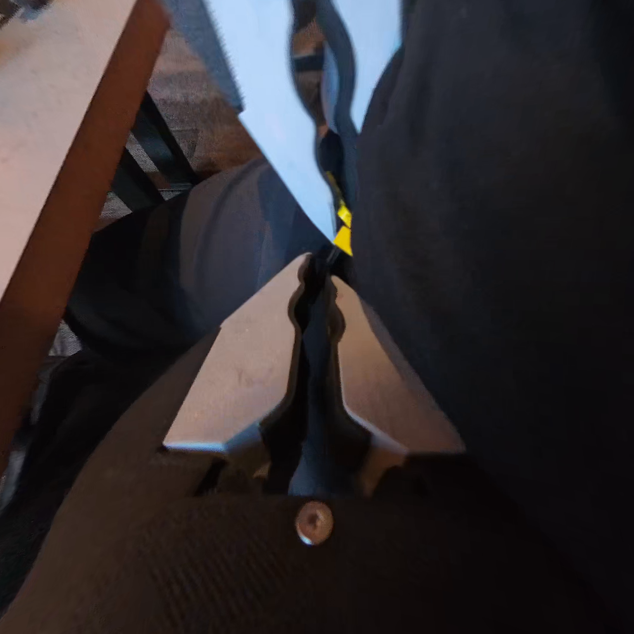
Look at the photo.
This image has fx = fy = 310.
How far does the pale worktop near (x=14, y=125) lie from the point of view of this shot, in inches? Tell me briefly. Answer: Relative to the camera, the pale worktop near (x=14, y=125) sits at a depth of 6.8 inches.
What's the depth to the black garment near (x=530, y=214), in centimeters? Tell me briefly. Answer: Along the camera's viewing axis, the black garment near (x=530, y=214) is 5.2 centimeters out.
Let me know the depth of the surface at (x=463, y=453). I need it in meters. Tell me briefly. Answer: In camera coordinates, the surface at (x=463, y=453) has a depth of 0.065 meters.
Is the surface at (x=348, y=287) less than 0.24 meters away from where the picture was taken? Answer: yes
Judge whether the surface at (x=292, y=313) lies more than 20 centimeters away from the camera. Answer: no
